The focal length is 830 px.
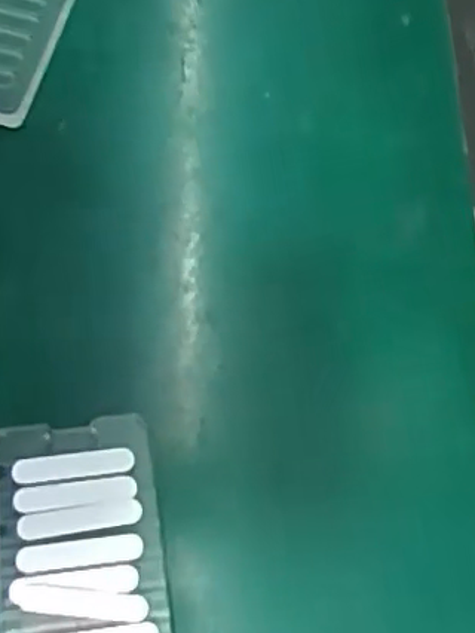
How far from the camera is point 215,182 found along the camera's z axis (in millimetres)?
415

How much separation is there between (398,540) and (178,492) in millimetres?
96

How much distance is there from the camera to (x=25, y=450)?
353 millimetres

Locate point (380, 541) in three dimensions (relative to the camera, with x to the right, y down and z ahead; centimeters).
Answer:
(6.1, 9.6, 36.4)

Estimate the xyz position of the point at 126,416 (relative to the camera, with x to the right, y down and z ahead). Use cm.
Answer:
(-4.8, 4.4, 36.2)

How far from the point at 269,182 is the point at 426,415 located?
0.14 meters

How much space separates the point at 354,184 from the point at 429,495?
15.4 cm

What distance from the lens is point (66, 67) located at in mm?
449

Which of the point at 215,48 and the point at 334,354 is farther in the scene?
the point at 215,48

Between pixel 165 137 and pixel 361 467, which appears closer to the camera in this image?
pixel 361 467

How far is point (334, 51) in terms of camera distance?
1.462 ft

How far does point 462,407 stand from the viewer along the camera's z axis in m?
0.38

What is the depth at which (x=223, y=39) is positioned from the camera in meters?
0.45

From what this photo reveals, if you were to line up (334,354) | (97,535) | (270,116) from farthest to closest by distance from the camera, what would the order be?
1. (270,116)
2. (334,354)
3. (97,535)

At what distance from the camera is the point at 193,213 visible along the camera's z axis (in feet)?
1.34

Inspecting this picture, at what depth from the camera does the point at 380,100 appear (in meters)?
0.44

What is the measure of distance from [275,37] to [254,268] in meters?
0.14

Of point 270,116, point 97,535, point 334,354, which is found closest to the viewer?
point 97,535

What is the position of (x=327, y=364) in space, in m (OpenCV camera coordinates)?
(0.041, 0.022, 0.388)

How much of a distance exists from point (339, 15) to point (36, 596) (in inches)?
13.01

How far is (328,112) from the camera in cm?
43.5
